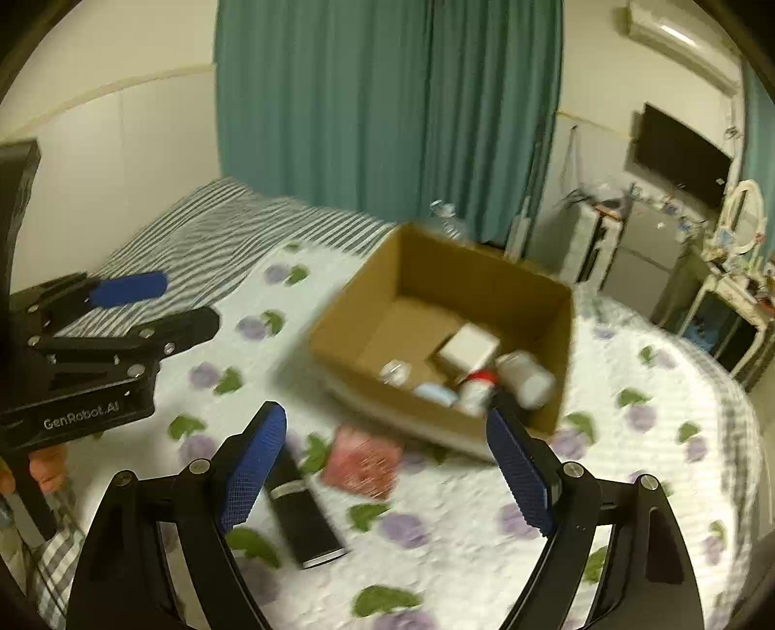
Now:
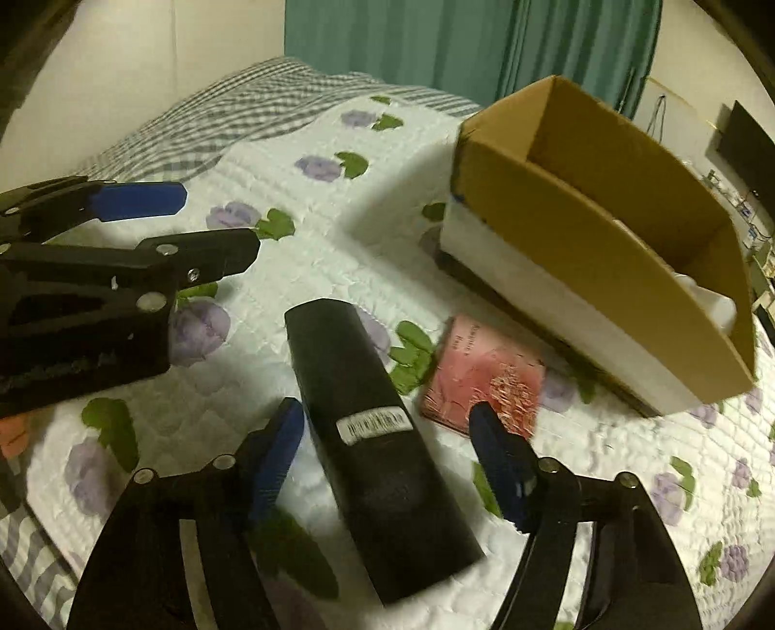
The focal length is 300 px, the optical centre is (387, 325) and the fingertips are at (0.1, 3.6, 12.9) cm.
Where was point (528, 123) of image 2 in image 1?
[388, 271]
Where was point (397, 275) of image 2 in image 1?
[306, 405]
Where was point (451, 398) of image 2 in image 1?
[337, 473]
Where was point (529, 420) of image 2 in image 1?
[387, 481]
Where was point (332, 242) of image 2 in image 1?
[265, 389]
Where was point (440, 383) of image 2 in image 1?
[330, 466]
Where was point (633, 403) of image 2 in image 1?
[482, 459]
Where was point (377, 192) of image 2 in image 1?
[292, 344]
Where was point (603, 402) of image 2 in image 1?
[454, 462]
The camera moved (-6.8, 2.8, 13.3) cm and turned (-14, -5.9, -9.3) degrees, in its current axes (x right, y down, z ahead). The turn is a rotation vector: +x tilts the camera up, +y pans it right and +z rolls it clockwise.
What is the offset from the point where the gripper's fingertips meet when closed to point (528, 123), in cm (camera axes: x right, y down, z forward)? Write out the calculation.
Match in image 1: (388, 271)
Lens distortion: too large to triangulate
Depth by eye ≈ 17.3 cm
Right of the camera ≈ 10.9 cm
Down from the camera ≈ -15.6 cm
Offset = (right, down, depth) - fingertips = (10.9, -15.6, 17.3) - (0.1, 3.6, 12.9) = (10.8, -19.2, 4.4) cm
Between the fingers? no
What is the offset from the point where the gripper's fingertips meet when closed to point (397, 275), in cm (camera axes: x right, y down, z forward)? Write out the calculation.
Match in image 1: (306, 405)
Lens distortion: too large to triangulate
Depth by eye ≈ 19.0 cm
Right of the camera = (x - centre x) · depth / focal length = (397 - 387) · 19.0 / 300 = 0.6 cm
Down from the camera = (y - centre y) · depth / focal length = (275 - 325) · 19.0 / 300 = -3.2 cm
Offset = (right, down, depth) - fingertips = (0.6, -3.2, 19.0) - (0.1, 3.6, 12.9) = (0.5, -6.8, 6.1) cm
Between the fingers? no
